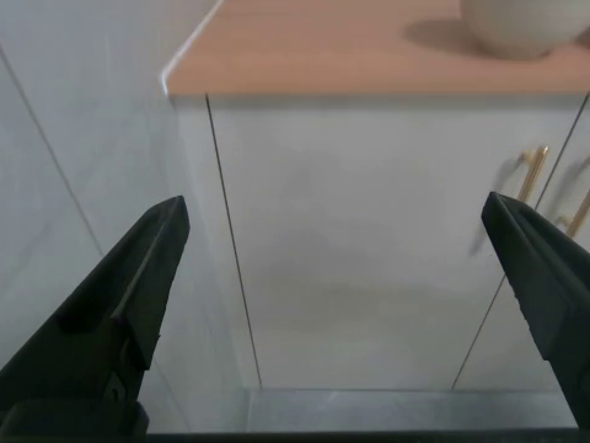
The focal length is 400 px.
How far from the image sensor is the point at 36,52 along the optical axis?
228mm

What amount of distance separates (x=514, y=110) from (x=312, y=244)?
288mm

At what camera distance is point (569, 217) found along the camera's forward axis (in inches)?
19.16

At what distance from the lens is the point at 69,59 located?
25.6cm

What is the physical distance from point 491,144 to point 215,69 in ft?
1.000

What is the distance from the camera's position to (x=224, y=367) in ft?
2.248

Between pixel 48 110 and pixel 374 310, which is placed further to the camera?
pixel 374 310

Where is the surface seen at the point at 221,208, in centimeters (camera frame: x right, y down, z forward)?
(-9.3, -1.7, 51.8)

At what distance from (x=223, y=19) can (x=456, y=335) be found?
619 millimetres

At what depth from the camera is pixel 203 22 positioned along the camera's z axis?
0.515 metres

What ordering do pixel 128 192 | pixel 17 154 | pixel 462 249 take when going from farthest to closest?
pixel 462 249
pixel 128 192
pixel 17 154

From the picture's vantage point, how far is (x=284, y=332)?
69.9 cm

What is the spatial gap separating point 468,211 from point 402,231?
0.086 meters

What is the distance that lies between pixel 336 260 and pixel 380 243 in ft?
0.225

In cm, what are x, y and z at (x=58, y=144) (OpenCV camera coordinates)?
(-14.7, -4.8, 25.2)

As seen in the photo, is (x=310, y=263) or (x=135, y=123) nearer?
(x=135, y=123)

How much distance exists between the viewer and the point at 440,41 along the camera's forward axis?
1.494 ft

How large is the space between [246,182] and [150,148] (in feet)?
0.437

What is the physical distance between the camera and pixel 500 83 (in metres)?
0.379

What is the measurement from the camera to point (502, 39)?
387mm

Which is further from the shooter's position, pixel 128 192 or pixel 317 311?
pixel 317 311

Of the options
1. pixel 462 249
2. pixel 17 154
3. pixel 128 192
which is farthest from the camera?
pixel 462 249

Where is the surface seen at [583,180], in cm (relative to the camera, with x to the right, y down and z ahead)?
(33.8, -4.8, 45.1)
